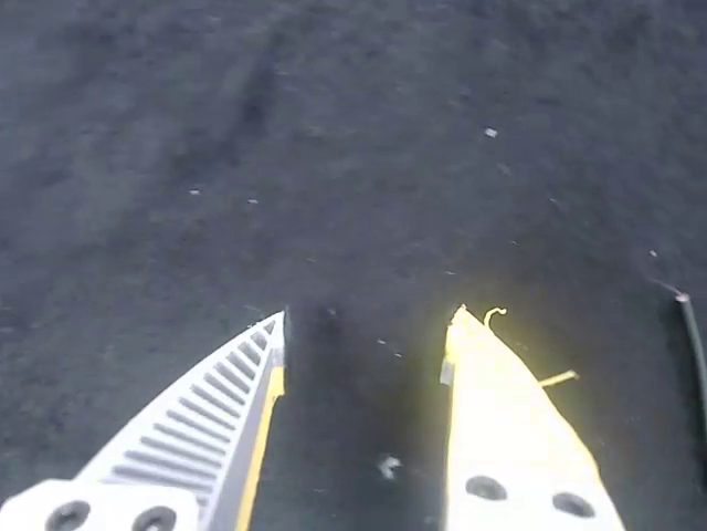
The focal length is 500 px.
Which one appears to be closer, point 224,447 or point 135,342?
point 224,447

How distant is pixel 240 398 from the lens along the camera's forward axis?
3.79 inches

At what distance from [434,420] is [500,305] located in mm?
38

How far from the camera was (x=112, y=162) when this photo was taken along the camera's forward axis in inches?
5.22

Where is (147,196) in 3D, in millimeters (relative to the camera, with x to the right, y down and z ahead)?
(-52, -16, 134)

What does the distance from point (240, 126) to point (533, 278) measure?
0.092 meters

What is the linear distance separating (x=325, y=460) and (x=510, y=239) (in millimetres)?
82

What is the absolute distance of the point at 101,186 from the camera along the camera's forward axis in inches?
5.21

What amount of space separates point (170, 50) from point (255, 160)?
0.118ft

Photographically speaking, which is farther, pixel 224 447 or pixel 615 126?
pixel 615 126

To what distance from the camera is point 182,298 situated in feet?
0.444

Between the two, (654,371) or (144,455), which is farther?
(654,371)

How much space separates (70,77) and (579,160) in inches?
5.50

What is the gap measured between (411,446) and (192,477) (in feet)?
0.266

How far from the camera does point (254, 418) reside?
0.096 meters

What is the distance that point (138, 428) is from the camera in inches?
3.42

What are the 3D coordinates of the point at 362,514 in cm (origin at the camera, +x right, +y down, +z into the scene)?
(0.6, 7.3, 14.4)

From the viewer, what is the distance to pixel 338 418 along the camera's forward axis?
0.142 m

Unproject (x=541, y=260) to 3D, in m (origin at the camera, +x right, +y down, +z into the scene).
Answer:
(0.057, 0.001, 0.144)

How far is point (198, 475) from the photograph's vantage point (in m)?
0.079

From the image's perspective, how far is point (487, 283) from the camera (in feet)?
0.468
